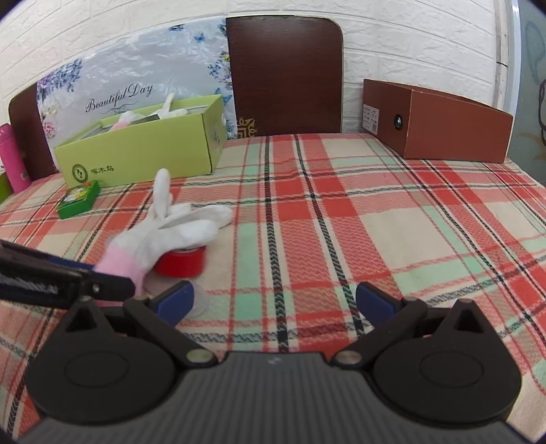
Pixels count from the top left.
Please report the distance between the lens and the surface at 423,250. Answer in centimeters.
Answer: Roughly 20.3 cm
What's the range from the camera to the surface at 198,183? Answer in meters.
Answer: Roughly 0.320 m
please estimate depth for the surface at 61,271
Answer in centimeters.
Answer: Roughly 9.4 cm
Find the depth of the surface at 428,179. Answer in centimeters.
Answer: Roughly 30.3 cm
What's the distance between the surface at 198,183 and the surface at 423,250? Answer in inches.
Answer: Roughly 10.8 in
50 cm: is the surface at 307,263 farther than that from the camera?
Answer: No
